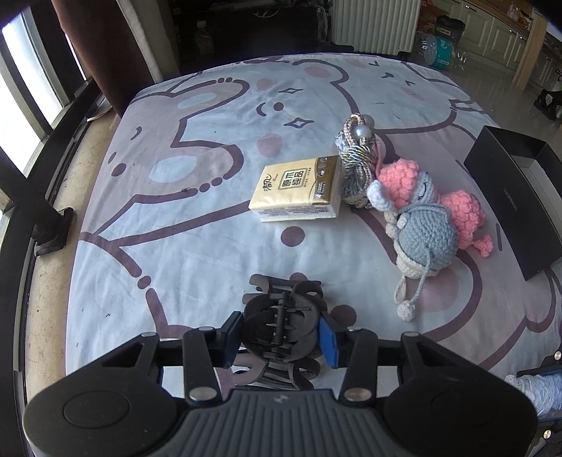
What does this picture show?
A robot gripper is over a table with a patterned cloth, on which there are a small cream-coloured box, a knitted toy and an open black box.
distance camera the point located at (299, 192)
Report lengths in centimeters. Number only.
20.1
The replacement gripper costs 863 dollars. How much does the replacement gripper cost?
863 dollars
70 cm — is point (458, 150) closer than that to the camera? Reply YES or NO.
YES
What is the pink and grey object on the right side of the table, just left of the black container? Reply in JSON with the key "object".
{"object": "knitted toy"}
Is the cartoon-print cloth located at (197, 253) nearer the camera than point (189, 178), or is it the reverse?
cartoon-print cloth located at (197, 253)
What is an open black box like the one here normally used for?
Holding or storing things
